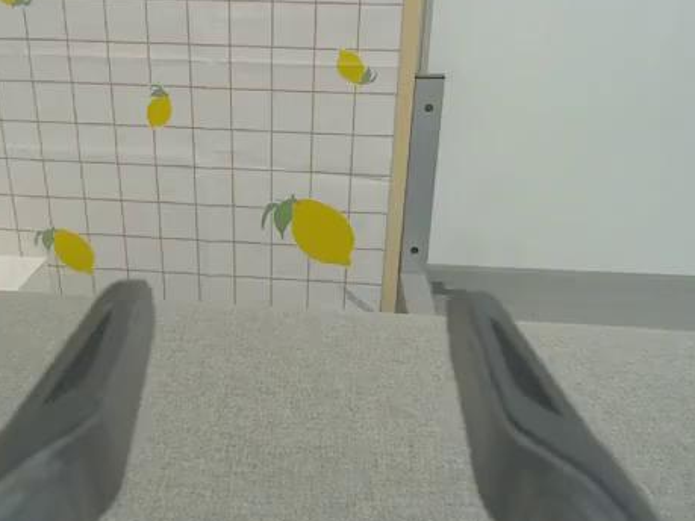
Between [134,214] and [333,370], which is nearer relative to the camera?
[333,370]

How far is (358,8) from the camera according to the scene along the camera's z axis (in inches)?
33.42

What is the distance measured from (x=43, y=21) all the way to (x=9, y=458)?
2.996 ft

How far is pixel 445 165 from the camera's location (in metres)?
1.11

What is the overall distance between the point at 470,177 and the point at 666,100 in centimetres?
27.9

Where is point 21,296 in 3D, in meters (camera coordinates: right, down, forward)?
(-0.208, 0.023, 0.461)

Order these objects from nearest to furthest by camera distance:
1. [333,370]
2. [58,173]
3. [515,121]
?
[333,370] → [58,173] → [515,121]

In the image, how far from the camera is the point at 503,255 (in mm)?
1166

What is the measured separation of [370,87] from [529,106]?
28.6 cm

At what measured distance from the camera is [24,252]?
99.7 cm

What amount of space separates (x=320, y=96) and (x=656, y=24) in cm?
46.6

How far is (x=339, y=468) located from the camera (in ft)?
1.05

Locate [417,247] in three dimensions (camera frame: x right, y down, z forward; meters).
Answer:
(0.101, -0.019, 1.118)

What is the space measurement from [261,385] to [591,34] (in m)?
0.83

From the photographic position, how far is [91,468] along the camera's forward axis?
0.249 ft

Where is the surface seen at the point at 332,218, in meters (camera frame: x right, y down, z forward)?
(-0.020, -0.053, 0.960)

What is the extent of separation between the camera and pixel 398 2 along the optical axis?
84.6 centimetres

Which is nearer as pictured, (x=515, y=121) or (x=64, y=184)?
(x=64, y=184)

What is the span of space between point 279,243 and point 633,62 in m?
0.53

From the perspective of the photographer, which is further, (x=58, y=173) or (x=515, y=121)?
(x=515, y=121)

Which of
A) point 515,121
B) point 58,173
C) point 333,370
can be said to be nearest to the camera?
point 333,370

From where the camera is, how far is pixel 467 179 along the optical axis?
111.4 cm

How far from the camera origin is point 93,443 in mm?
76
